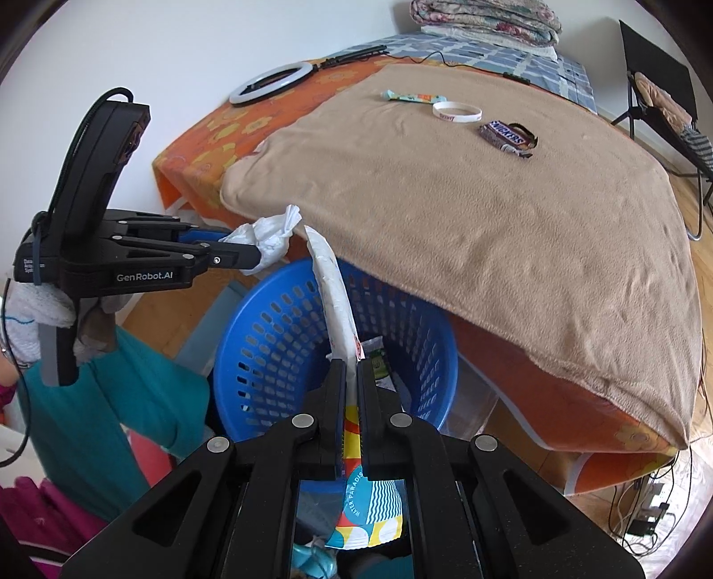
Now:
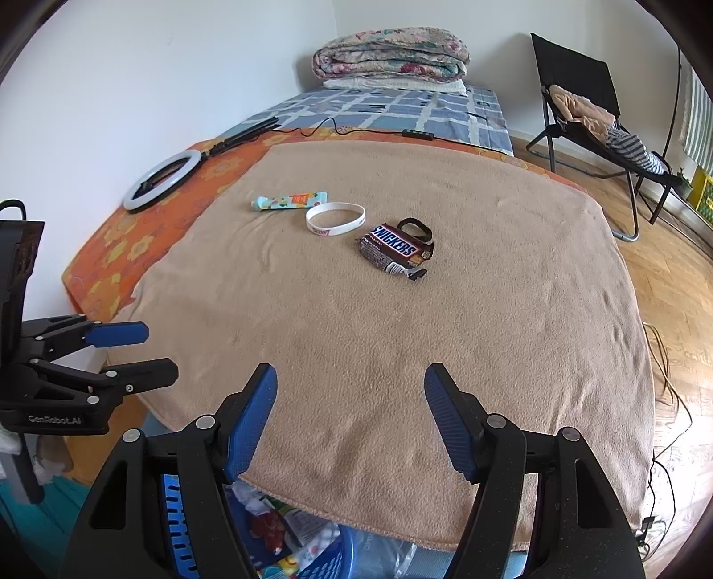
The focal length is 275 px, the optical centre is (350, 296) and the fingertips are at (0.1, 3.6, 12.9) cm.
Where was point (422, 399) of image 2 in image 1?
[534, 229]
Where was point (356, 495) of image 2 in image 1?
[484, 291]
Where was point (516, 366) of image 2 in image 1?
[600, 233]
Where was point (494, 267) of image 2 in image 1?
[581, 171]
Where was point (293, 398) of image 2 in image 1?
[431, 210]
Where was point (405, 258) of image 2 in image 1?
[515, 144]
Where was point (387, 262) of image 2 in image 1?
[502, 143]
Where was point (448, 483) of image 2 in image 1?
[556, 298]
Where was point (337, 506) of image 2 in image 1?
[465, 300]
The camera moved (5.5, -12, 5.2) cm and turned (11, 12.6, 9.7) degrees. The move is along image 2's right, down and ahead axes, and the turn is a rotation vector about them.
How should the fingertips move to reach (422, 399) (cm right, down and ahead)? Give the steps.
Match in image 1: (534, 229)
Lens distortion: too large to triangulate
Depth by eye ≈ 19.5 cm
Right of the camera ≈ 5.5 cm
Down from the camera ≈ 7.9 cm
Offset = (right, down, depth) − fingertips = (5.5, 7.9, 19.5) − (0.1, 3.6, 12.9) = (5.4, 4.3, 6.6) cm
Between the fingers? no
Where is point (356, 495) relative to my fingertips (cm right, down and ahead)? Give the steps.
Match in image 1: (484, 291)
Lens distortion: too large to triangulate
Depth by eye ≈ 15.7 cm
Right of the camera ≈ 0.4 cm
Down from the camera ≈ 14.1 cm
Offset = (right, down, depth) − fingertips = (0.4, 14.1, 15.7) − (0.1, 3.6, 12.9) = (0.3, 10.5, 2.8) cm
Between the fingers? no
